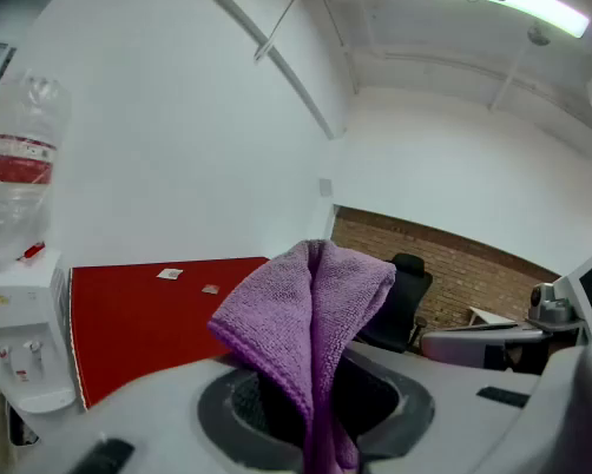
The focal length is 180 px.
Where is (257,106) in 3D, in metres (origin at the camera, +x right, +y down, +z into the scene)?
(-0.253, -0.834, 1.011)

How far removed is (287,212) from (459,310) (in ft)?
7.223

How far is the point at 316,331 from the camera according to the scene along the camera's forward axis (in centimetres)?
8.3

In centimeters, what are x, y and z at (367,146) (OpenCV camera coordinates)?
(82.3, -108.5, 191.1)

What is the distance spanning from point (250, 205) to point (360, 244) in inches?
54.82

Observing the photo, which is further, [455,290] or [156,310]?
[455,290]

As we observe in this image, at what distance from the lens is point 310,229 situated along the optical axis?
81.44 inches

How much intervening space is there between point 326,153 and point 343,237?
1.010 metres

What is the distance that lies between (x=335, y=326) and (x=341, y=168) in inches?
86.86

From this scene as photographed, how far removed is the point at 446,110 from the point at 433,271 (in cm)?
196.7

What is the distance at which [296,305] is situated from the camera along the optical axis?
3.31 inches

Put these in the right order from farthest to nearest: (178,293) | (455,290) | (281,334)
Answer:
1. (455,290)
2. (178,293)
3. (281,334)

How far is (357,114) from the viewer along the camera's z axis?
200.6cm

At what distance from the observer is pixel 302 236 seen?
76.03 inches

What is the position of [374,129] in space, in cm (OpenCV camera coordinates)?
(92.2, -133.1, 188.7)

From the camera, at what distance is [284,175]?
1.431m

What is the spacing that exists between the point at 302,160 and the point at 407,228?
135.7 cm

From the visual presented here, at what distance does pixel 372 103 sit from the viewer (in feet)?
6.329

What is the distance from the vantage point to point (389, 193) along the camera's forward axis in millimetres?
1769

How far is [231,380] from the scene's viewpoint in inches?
2.22

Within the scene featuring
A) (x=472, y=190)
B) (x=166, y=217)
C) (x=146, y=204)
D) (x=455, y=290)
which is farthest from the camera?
(x=455, y=290)

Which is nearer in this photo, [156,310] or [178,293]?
[156,310]

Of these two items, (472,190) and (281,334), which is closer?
(281,334)
